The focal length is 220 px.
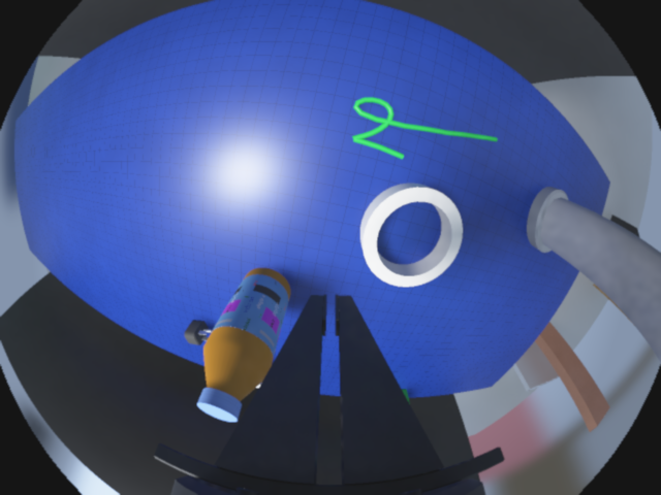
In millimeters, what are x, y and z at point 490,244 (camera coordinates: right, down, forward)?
(193, -3, 214)

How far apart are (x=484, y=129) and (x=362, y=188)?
0.488 ft

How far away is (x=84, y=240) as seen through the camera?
0.226 metres

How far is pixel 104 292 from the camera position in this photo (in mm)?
277

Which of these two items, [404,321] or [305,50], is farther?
[404,321]

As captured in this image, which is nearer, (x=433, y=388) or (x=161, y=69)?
(x=161, y=69)

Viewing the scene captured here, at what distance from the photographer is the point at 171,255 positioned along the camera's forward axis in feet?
0.756

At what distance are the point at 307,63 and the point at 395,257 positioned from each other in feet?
0.693

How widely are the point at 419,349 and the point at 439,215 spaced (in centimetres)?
21.1

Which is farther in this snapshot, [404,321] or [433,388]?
[433,388]

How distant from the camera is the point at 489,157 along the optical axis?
0.172m

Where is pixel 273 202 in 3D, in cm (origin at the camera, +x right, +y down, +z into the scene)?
(-5.5, -4.3, 20.2)

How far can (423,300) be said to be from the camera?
24.9cm

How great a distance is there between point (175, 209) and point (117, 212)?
0.130 metres

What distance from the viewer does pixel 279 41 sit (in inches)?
5.22

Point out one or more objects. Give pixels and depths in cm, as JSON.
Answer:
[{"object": "plug", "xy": [196, 332], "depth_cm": 25.0}, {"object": "bottle", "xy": [244, 342], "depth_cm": 14.0}]

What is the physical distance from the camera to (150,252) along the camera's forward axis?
230mm

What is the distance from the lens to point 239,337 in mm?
142
